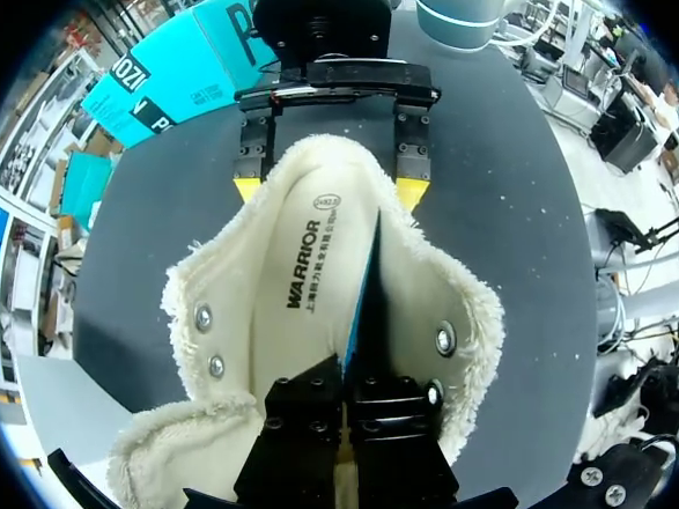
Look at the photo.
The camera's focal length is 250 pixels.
**Tell me the distance from the viewpoint to the insole at (308, 274).**
12.6 centimetres

**The surface at (385, 423) — depth?**
6.1 centimetres

**Seen from the camera, which is farther off, the surface at (299, 205) or the surface at (157, 295)?**
the surface at (157, 295)

**Now determine: the surface at (181, 157) or the surface at (381, 178), which is farther from the camera?**
the surface at (181, 157)

